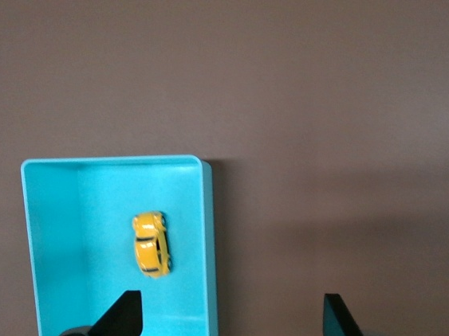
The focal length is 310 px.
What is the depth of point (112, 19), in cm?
46.4
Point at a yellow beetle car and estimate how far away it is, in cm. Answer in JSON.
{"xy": [151, 251], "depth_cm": 46.7}
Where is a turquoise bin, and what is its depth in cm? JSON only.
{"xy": [83, 202], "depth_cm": 49.7}
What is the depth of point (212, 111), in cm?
46.8
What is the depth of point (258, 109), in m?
0.46
